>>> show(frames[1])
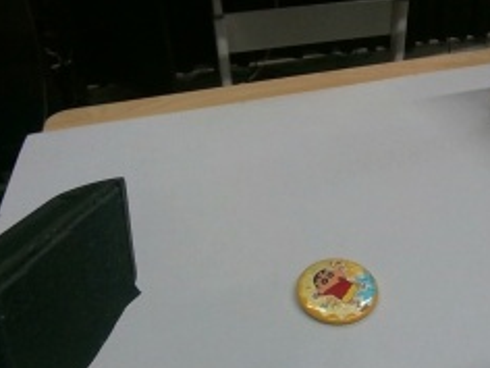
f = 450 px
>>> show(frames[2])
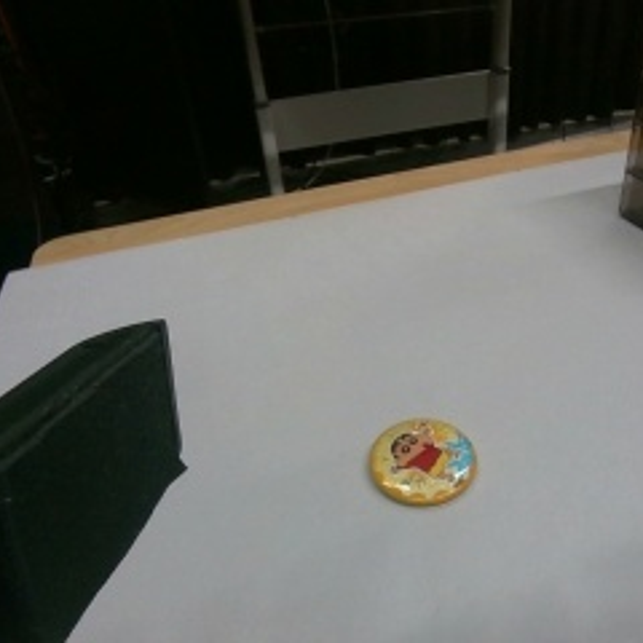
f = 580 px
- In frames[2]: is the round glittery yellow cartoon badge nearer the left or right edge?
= right
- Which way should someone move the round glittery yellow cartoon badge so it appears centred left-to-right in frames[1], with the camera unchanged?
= left
